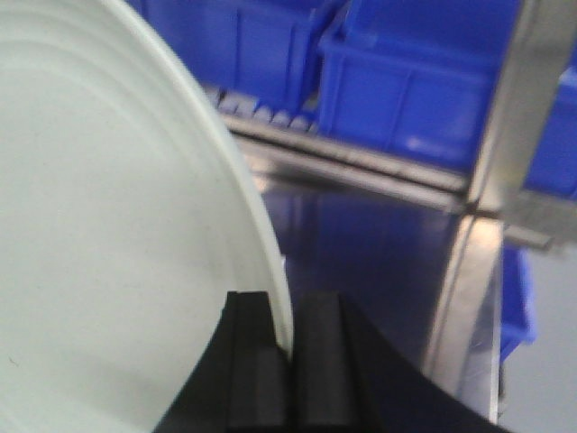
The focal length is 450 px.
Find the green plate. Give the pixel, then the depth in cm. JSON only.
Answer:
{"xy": [100, 226], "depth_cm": 14.6}

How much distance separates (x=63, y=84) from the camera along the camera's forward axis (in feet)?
0.441

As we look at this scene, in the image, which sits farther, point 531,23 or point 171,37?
point 171,37

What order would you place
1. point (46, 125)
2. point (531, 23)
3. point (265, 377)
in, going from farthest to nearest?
1. point (531, 23)
2. point (46, 125)
3. point (265, 377)

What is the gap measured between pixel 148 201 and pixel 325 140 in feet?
1.943

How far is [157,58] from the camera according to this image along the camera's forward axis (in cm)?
10.2

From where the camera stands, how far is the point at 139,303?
14.9 cm

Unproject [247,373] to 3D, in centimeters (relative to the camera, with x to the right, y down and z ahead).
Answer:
(-0.8, 3.2, 8.4)

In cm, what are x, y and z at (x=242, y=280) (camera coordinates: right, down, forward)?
(-1.3, 2.2, 12.7)

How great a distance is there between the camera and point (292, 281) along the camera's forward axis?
21.15 inches

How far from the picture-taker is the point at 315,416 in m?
0.077

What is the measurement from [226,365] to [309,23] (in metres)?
0.684

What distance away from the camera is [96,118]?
0.134m

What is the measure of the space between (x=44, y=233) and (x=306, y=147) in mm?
588

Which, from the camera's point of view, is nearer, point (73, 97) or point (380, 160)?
point (73, 97)

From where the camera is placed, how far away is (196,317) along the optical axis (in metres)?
0.141

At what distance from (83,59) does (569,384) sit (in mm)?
1337

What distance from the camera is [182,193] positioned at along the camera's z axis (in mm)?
130
